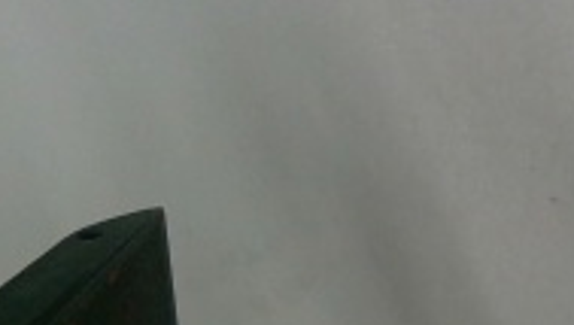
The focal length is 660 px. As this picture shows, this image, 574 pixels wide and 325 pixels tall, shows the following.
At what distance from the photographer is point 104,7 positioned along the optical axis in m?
0.158

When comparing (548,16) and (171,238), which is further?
(171,238)

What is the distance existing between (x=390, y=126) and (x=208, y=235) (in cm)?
4.8

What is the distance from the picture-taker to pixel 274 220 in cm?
15.2

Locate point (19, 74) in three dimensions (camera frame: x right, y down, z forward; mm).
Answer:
(-59, -20, 163)

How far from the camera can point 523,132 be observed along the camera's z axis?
13.9 cm

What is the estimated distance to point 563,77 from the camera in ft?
0.448

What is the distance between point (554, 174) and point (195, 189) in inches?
3.17

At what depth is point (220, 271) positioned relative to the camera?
156 mm

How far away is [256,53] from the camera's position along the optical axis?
15.1 cm

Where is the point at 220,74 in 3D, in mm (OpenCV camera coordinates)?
(-14, -19, 153)

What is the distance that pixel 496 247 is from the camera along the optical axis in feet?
0.465

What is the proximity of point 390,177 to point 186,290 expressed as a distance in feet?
0.177

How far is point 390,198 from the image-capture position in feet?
0.480

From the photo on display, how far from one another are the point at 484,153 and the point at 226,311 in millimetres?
69

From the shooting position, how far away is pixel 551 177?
138 millimetres

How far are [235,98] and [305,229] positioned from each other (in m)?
0.033

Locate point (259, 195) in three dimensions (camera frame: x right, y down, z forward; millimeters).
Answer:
(-5, 8, 153)

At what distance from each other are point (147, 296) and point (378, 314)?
7.2 cm
